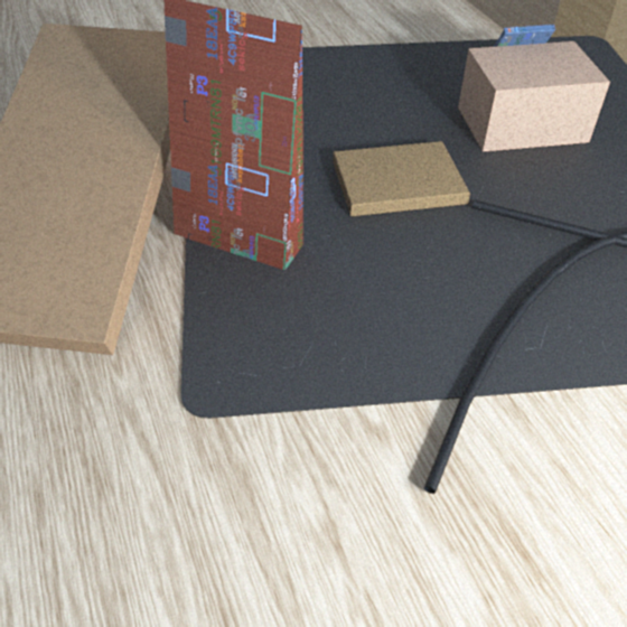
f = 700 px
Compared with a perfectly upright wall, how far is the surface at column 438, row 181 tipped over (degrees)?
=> About 90°.
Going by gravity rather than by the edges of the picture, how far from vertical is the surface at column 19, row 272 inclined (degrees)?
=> About 74°.
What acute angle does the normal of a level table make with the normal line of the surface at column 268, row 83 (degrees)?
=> About 80°.
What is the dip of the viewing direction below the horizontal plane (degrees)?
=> About 47°.
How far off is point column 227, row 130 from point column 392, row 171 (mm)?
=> About 154 mm.
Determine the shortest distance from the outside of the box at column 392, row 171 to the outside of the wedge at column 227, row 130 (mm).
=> About 47 mm.
